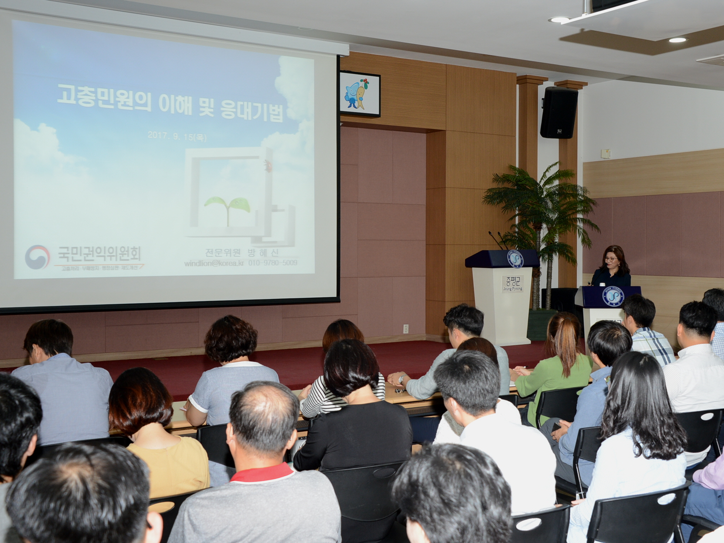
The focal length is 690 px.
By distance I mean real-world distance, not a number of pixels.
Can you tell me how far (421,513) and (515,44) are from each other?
4.82 metres

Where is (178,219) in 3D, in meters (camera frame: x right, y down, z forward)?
(-1.79, -0.51, 6.84)

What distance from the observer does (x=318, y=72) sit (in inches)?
290

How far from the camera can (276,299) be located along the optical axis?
24.1ft

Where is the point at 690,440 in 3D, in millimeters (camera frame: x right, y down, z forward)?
(1448, 745, 3004)

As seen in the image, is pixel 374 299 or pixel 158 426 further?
pixel 374 299

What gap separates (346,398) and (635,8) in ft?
9.73

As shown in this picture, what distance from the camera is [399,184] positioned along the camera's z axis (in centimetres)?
882

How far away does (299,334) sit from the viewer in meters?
8.28

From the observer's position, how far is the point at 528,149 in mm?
9245

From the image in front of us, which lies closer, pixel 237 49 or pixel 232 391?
pixel 232 391

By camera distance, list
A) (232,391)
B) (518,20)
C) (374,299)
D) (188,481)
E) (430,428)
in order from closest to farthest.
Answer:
1. (188,481)
2. (232,391)
3. (430,428)
4. (518,20)
5. (374,299)

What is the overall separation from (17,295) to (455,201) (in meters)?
5.04

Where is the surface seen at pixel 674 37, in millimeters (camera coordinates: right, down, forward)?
(2207, -1658, 4817)

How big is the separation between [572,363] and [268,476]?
235 cm

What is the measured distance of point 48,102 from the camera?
6.15 meters

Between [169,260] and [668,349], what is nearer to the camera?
[668,349]

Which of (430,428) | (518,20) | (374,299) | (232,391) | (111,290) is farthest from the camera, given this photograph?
(374,299)

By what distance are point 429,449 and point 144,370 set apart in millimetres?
1506

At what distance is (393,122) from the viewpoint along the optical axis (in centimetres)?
837

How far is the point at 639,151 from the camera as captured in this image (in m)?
9.08

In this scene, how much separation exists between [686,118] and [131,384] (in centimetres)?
809

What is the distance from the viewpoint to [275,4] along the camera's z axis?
464 cm
